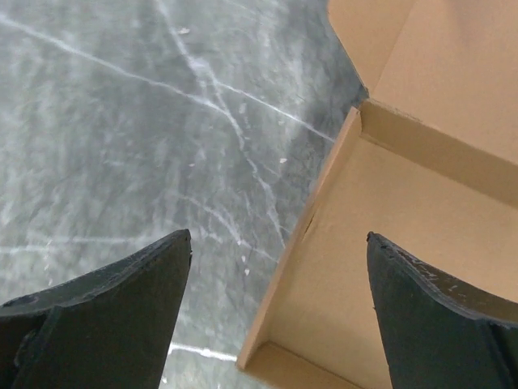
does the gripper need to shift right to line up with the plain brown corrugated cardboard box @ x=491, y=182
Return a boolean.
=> True
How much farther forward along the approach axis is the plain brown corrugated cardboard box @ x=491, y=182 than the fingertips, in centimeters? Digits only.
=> 8.6
